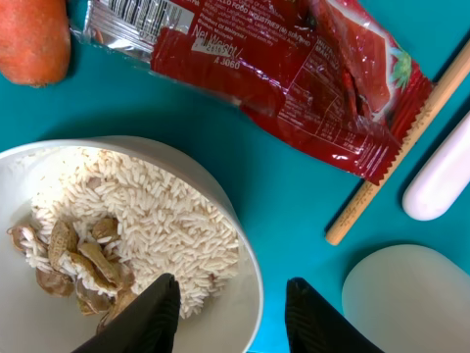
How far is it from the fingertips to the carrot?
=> 10.6 centimetres
